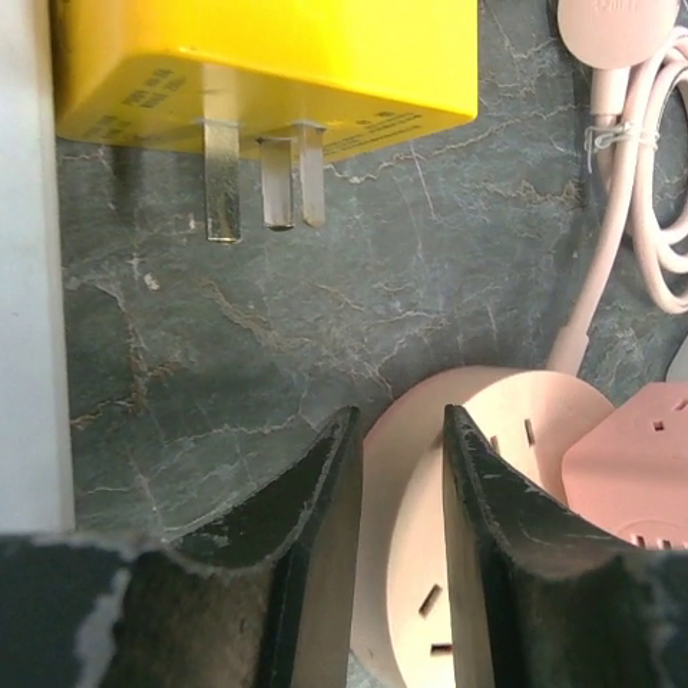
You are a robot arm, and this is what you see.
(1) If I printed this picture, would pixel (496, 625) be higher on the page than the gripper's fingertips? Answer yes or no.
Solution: no
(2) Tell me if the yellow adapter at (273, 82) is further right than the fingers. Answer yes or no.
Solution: no
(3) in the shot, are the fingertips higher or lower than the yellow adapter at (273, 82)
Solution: lower
